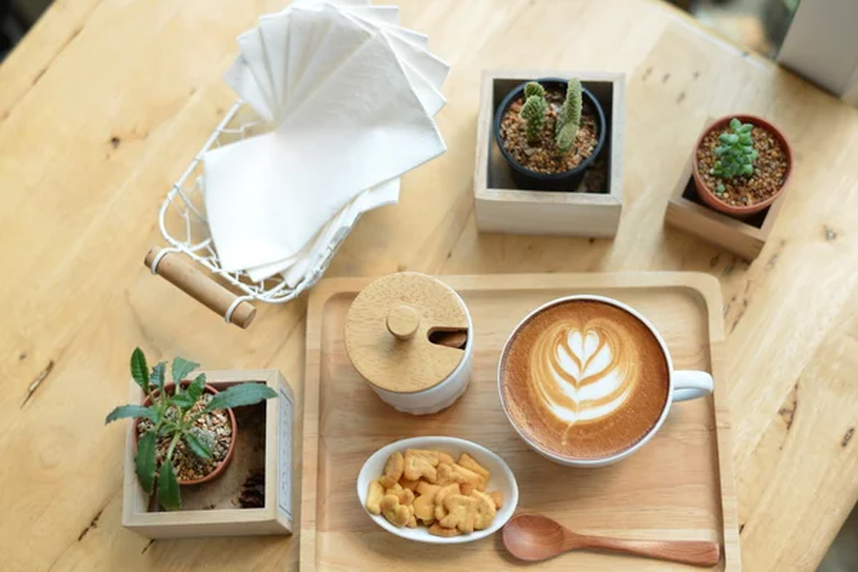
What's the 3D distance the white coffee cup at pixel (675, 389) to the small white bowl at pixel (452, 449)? 145 mm
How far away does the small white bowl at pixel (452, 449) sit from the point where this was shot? 916 mm
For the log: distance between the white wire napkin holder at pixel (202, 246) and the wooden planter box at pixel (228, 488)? 160 mm
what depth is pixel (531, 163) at 933 mm
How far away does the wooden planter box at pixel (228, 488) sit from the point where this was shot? 918 mm
